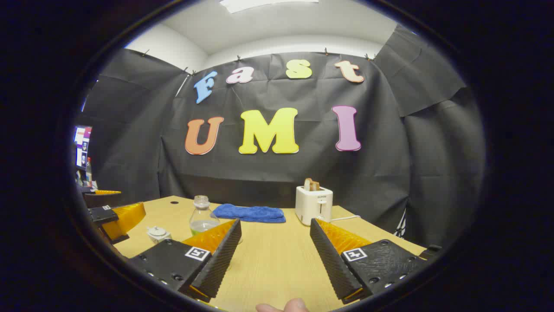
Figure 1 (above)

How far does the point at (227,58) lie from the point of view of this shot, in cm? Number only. 116.5
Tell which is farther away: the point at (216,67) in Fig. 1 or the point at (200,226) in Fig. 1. point at (216,67) in Fig. 1
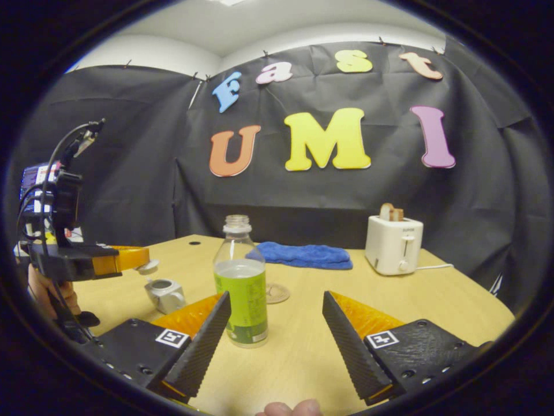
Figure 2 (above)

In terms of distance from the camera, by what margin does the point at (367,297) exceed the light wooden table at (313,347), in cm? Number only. 13.1
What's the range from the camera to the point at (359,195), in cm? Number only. 65.5
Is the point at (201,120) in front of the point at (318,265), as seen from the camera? no
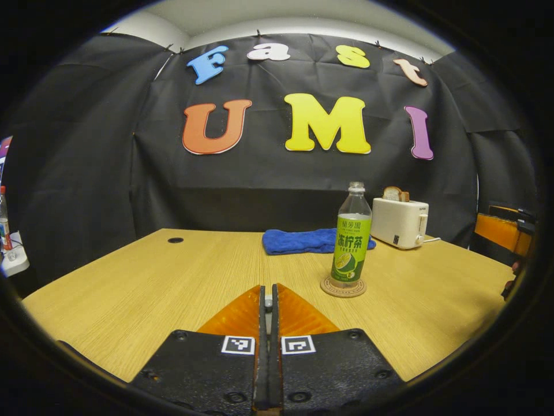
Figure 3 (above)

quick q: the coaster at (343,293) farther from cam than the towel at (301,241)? no
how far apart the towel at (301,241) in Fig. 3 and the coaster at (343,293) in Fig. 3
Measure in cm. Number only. 25.2
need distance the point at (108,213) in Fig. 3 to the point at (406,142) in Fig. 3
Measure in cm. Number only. 132.3
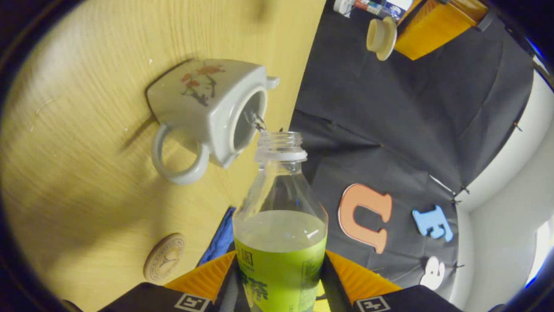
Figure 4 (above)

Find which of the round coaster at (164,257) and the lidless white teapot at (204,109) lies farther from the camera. round coaster
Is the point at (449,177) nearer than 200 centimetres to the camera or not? yes
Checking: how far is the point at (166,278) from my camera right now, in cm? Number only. 20.9
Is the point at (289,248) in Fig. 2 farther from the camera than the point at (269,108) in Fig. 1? no
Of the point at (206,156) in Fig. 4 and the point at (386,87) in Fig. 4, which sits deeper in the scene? point at (386,87) in Fig. 4
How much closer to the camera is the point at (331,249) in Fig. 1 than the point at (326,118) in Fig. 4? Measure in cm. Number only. 97.3
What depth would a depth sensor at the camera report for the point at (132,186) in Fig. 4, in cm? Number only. 14.9
